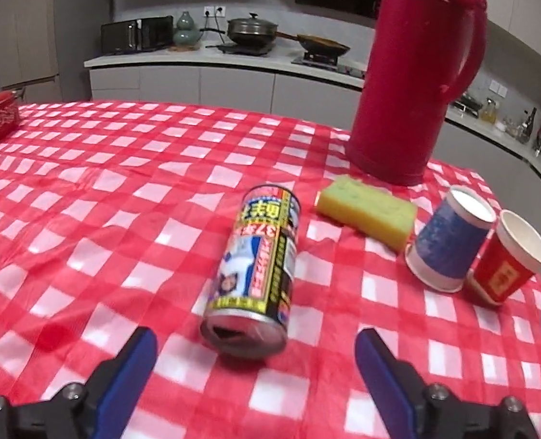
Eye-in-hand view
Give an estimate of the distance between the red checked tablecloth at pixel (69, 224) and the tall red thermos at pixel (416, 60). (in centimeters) 43 centimeters
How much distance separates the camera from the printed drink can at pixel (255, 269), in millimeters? 170 millimeters
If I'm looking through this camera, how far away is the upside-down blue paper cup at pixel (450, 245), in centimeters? 22 centimeters
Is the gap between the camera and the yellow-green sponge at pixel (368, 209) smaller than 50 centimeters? Yes
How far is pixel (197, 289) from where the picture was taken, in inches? 8 inches
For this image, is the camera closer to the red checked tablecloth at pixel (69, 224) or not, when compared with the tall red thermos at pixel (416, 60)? Yes
